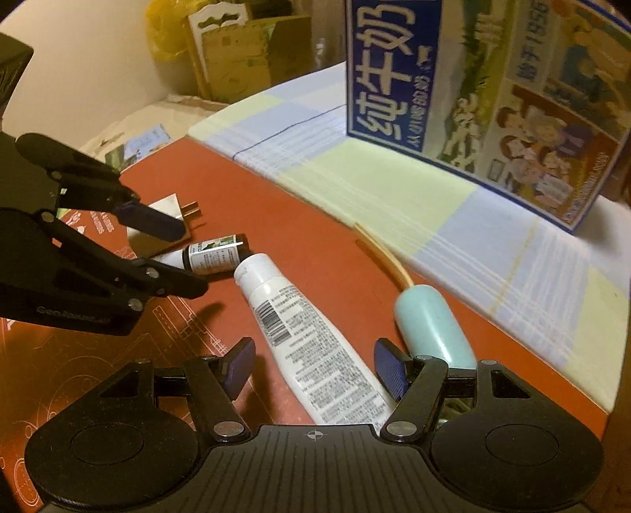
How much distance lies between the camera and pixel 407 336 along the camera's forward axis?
0.161 m

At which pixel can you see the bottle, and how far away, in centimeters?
(214, 254), 19.3 centimeters

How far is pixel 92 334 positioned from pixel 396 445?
0.229 m

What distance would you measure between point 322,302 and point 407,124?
198 millimetres

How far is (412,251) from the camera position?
21.2cm

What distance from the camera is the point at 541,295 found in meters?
0.182

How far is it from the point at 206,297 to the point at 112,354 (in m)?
0.085

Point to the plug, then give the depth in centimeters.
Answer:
(172, 205), 22.1 centimeters

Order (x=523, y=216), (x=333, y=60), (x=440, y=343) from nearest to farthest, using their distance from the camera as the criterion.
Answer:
(x=440, y=343), (x=523, y=216), (x=333, y=60)

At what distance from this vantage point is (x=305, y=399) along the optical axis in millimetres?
148

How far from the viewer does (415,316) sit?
0.159m

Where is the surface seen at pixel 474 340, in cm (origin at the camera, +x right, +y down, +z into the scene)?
(10.5, 4.4, 16.9)

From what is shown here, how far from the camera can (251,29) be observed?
0.763 metres

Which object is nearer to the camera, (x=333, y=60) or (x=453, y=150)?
(x=453, y=150)

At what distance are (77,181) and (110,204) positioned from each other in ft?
0.097

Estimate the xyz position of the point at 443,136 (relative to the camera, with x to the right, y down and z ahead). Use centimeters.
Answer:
(12.4, -13.1, 24.3)

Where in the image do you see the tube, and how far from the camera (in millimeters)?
(284, 311), 166 millimeters

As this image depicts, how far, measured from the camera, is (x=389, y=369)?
4.39 inches

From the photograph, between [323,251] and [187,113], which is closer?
[323,251]

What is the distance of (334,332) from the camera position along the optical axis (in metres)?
0.166
